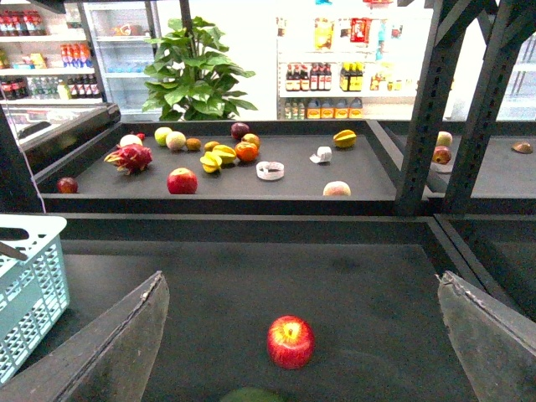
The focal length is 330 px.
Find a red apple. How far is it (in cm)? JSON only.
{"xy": [291, 342], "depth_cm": 51.7}
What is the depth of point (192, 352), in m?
0.577
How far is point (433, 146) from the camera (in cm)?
72.6
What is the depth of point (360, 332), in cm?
60.6
